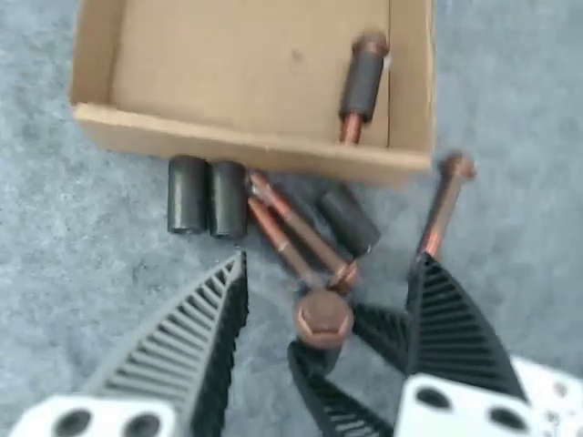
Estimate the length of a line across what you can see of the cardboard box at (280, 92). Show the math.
Physical span ≈ 16.1 cm
Endpoints: (69, 92), (434, 92)
Span in pixels = 434 - 69 = 365 px
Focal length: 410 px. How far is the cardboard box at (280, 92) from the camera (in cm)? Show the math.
Depth = focal length × physical span / span in pixels = 410 × 16.1 / 365 = 18.1 cm
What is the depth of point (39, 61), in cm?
20.1
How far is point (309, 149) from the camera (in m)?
0.18
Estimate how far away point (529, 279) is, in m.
0.23
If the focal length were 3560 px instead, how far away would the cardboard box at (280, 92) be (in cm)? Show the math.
Depth = focal length × physical span / span in pixels = 3560 × 16.1 / 365 = 157.0 cm
